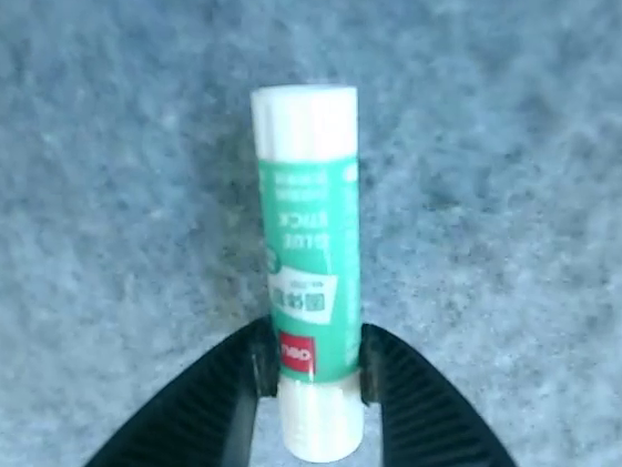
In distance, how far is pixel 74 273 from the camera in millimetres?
138

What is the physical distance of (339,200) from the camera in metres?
0.099

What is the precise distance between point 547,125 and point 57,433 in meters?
0.173

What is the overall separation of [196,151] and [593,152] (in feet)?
0.301

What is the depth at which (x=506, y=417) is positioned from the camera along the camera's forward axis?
0.149m

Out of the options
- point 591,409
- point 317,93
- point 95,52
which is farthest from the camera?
point 591,409

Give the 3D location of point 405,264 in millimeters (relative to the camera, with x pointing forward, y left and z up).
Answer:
(129, -25, -8)

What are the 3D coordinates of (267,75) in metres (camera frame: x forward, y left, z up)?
(0.111, 0.010, 0.035)

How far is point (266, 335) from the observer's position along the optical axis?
0.119 m

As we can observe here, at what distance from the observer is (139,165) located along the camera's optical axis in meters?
0.123

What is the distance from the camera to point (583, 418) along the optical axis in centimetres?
14.8

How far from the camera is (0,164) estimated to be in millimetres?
125

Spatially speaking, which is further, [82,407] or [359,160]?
[82,407]

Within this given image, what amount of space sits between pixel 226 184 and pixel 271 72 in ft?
0.095

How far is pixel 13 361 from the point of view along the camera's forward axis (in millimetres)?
154

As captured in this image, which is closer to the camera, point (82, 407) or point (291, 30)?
point (291, 30)

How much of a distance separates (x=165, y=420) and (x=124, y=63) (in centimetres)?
7.6

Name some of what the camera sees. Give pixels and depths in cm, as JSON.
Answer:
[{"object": "glue stick", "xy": [306, 251], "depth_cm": 10.2}]
